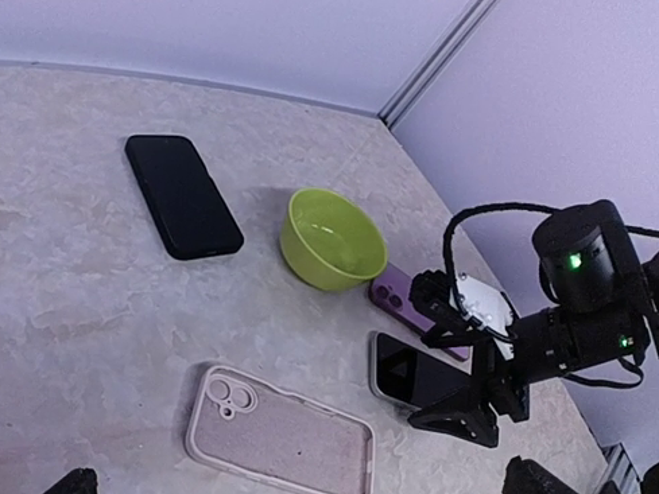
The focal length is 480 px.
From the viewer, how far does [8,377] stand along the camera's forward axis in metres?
0.24

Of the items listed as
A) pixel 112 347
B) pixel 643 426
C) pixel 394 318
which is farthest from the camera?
pixel 643 426

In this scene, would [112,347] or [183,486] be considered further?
[112,347]

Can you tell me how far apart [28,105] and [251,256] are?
0.897 feet

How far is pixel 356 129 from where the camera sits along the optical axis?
765 millimetres

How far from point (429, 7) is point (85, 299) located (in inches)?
27.31

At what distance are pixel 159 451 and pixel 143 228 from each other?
7.60 inches

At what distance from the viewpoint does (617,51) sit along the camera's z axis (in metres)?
0.61

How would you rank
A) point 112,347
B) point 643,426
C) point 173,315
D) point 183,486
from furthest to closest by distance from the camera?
point 643,426, point 173,315, point 112,347, point 183,486

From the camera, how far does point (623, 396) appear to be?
2.126ft

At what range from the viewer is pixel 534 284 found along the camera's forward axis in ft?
2.47

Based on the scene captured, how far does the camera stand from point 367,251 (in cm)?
49.2

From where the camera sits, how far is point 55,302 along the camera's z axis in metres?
0.30

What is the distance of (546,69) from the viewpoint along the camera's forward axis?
704 millimetres

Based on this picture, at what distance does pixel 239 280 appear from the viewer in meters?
0.41

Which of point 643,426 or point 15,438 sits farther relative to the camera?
point 643,426

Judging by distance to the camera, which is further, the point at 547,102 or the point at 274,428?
the point at 547,102

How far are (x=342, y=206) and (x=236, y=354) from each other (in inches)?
8.09

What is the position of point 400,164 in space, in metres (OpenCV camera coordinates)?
(0.118, -0.135, 0.773)

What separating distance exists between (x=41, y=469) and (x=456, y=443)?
0.37 metres

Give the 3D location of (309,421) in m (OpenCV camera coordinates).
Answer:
(-0.015, 0.137, 0.357)

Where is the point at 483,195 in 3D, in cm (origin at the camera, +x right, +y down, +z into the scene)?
(27.2, -9.1, 81.2)

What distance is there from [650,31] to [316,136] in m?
0.55
